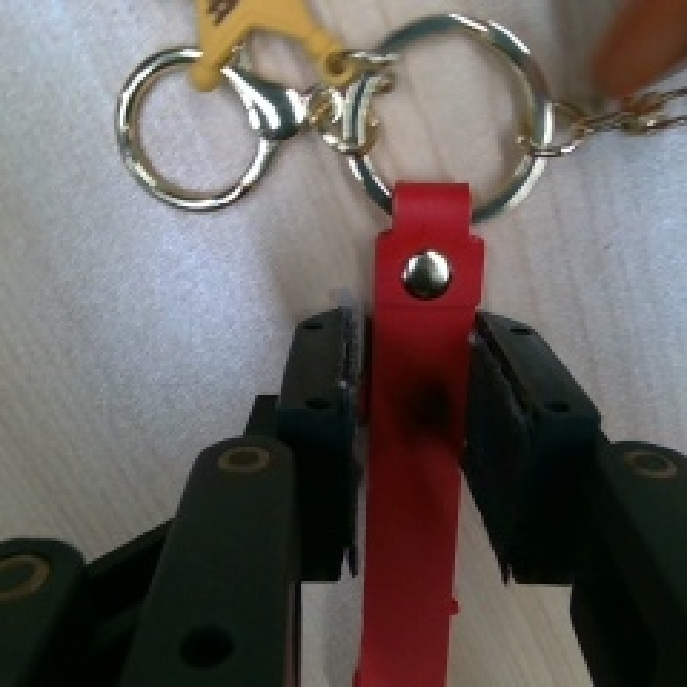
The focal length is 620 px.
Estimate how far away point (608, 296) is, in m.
0.10
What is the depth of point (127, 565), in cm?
6.5
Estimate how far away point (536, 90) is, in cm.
9.4
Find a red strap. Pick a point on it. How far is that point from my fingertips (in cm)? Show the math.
Where the fingertips would meet: at (408, 379), depth ≈ 11.2 cm
Red strap: at (422, 327), depth ≈ 8.7 cm
Ahead = object depth − fingertip depth = 8.7 − 11.2 = -2.5 cm
Right of the fingertips ≈ 0.0 cm
Down from the fingertips ≈ -0.9 cm
Total distance = √(ahead² + right² + down²) = √((-2.5)² + 0.0² + (-0.9)²) = 2.7 cm
